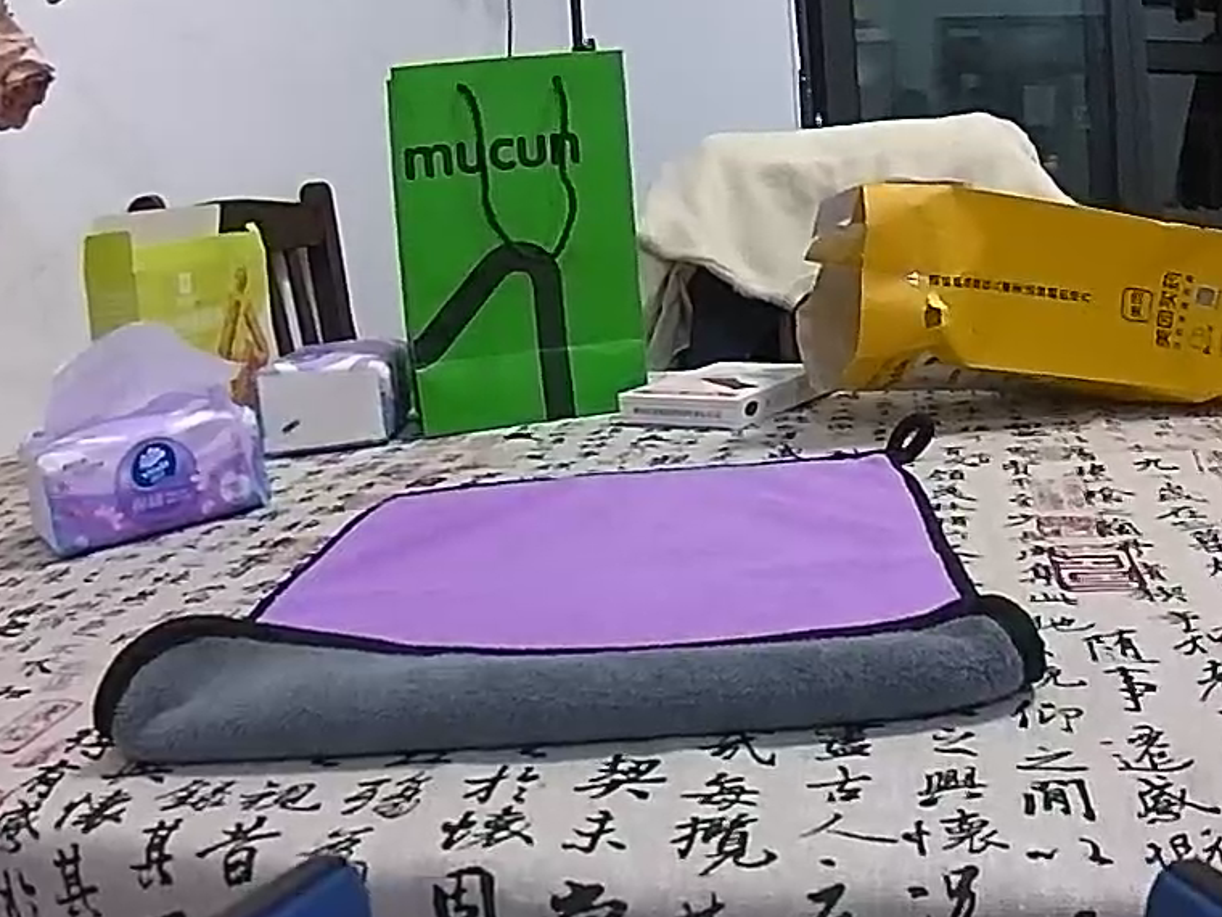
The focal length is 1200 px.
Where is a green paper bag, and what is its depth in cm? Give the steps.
Location: (513, 177)
Edges: (399, 252), (633, 231)
Size in pixels = √((633 − 399)² + (252 − 231)²) = 235 px
True size ≈ 17.2 cm
Depth = focal length × true size ÷ size in pixels = 1200 × 17.2 ÷ 235 = 87.8 cm
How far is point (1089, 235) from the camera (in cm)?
71.2
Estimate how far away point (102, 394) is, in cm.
61.1
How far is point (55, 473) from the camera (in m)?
0.580
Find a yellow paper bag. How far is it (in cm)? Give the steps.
Location: (933, 271)
Edges: (1050, 379), (1056, 203)
Size in pixels = √((1056 − 1050)² + (379 − 203)²) = 176 px
True size ≈ 11.1 cm
Depth = focal length × true size ÷ size in pixels = 1200 × 11.1 ÷ 176 = 75.7 cm
